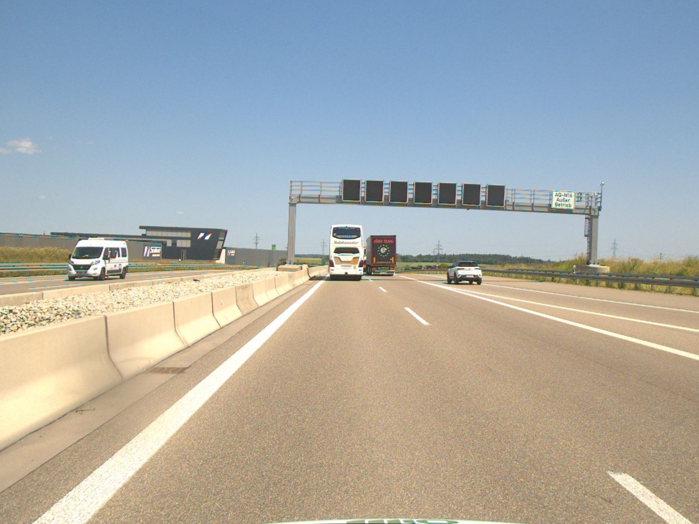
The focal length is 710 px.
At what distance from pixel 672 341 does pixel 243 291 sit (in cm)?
1168

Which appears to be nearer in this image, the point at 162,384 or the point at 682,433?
the point at 682,433

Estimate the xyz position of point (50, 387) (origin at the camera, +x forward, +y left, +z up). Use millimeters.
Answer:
(6923, 2898, -1159)

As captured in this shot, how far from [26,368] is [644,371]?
7.70 metres

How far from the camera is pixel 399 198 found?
177ft

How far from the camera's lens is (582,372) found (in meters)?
9.56

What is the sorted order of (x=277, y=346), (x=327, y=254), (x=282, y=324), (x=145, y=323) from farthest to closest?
(x=327, y=254) > (x=282, y=324) > (x=277, y=346) > (x=145, y=323)

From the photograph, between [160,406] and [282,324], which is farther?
[282,324]

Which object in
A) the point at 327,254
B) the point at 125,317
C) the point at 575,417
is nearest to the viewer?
the point at 575,417

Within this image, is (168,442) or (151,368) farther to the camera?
(151,368)

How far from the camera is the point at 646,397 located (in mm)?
7865

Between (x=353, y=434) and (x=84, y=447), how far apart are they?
86.5 inches

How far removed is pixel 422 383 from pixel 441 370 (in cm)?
116

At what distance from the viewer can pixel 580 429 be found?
6368 mm

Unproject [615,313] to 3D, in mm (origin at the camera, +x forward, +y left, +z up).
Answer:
(20387, -7737, -1428)

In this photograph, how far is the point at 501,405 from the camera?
7.45m

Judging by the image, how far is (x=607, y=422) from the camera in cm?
657

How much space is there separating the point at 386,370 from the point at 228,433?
3.96 metres

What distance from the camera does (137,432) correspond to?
6.16 m

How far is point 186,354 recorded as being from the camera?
1135 cm

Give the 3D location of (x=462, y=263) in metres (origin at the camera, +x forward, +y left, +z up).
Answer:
(46.07, -7.44, -0.13)

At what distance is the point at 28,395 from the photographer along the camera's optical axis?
6.45m

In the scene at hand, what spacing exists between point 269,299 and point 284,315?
708 cm
